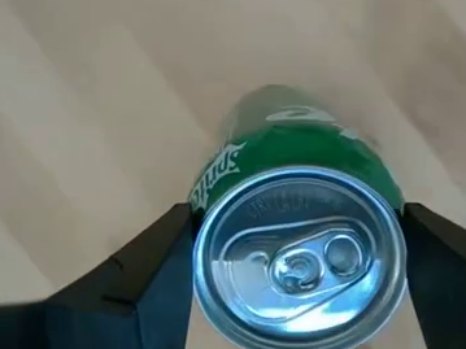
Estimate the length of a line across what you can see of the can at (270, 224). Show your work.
True span: about 4.7 cm
Opposite edges: (200, 228), (396, 218)
Span in pixels = sqrt((396 - 200)^2 + (228 - 218)^2) = 196 px
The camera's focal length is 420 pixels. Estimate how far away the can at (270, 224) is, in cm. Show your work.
Depth = focal length * true span / span in pixels = 420 * 4.7 / 196 = 10.1 cm
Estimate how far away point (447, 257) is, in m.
0.079
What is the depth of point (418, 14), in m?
0.220
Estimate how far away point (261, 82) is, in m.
0.236
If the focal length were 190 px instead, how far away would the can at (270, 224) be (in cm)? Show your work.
Depth = focal length * true span / span in pixels = 190 * 4.7 / 196 = 4.6 cm
